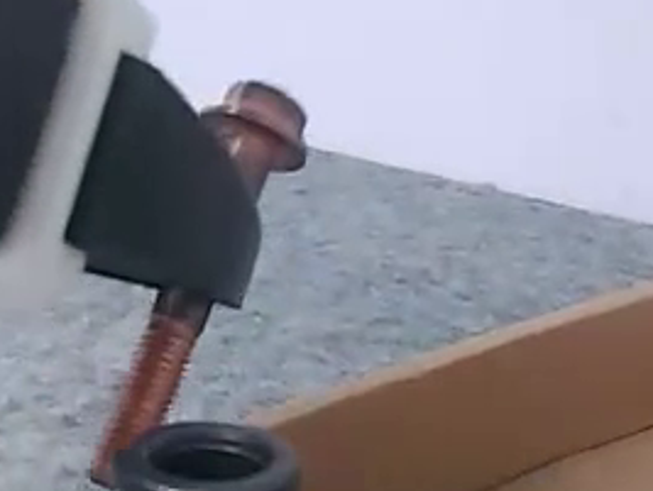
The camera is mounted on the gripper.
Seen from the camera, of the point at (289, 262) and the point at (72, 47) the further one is the point at (289, 262).
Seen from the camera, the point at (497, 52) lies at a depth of 445 mm.
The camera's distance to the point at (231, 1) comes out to 502 mm.
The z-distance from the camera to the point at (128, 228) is 150 mm.
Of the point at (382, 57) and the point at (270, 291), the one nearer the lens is the point at (270, 291).
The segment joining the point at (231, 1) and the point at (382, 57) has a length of 79 mm.
